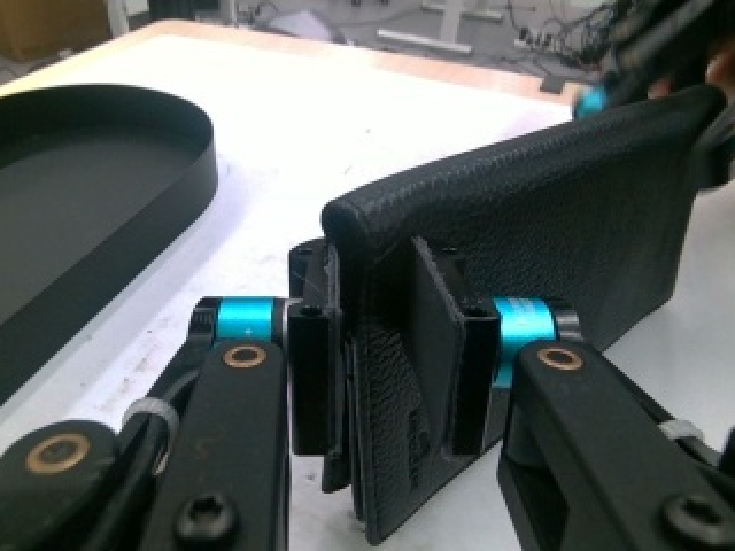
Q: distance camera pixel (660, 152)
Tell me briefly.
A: Approximately 181 millimetres.
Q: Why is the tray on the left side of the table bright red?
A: The tray on the left isn't red; it is black.
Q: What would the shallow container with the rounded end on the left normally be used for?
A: It looks like a tray, normally used for holding or carrying small items.
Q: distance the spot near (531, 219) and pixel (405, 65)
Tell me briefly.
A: Roughly 424 millimetres.
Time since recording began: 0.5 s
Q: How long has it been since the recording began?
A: It has been 0.5 s since the recording began.
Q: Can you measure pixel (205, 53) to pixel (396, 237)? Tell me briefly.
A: They're about 442 millimetres apart.
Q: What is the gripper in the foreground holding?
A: It is holding a black, leather-textured item that looks like a folded wallet.
